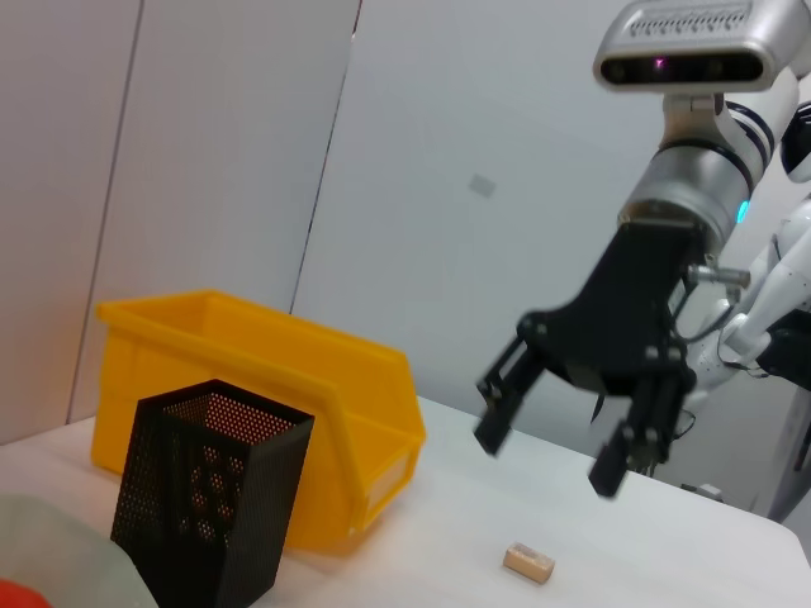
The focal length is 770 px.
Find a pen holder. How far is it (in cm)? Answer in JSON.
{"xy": [218, 450], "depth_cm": 39.0}
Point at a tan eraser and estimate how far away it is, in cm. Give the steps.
Position in the image: (527, 563)
Endpoints: (507, 552), (550, 573)
Span in pixels = √((550 − 507)² + (573 − 552)²) = 48 px
Real span ≈ 3.3 cm
Depth = focal length × real span / span in pixels = 770 × 3.3 / 48 = 52.9 cm
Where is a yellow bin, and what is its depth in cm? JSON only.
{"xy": [170, 342], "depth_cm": 51.0}
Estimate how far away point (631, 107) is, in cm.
88.8
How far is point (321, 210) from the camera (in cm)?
98.7
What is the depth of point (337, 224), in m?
0.98
